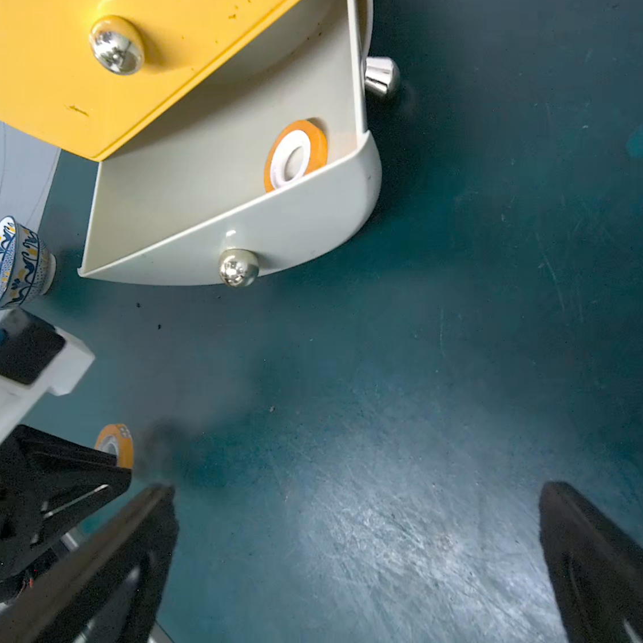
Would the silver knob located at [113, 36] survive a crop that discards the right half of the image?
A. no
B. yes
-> B
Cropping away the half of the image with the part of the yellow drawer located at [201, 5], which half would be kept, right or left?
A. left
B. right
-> B
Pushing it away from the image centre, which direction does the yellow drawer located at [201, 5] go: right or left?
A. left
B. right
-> A
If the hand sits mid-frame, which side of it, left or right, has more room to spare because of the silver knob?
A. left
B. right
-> B
